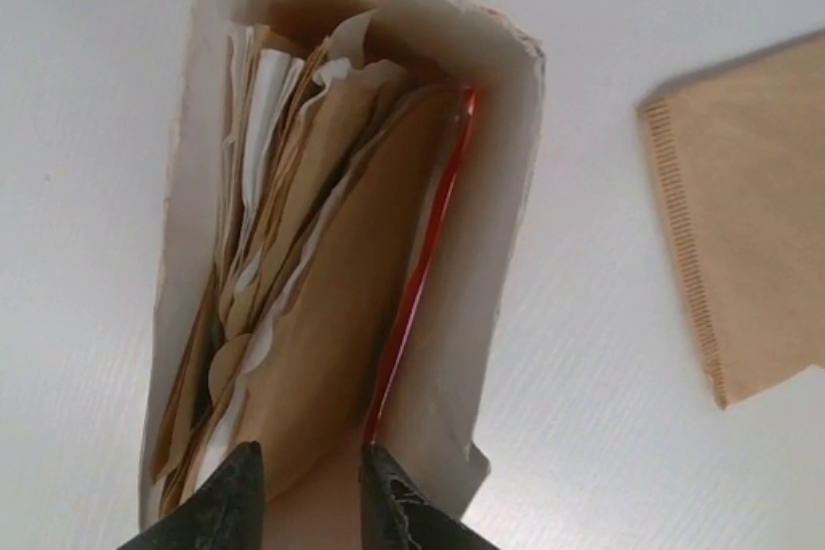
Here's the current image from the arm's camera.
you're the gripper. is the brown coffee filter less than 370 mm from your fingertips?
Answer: yes
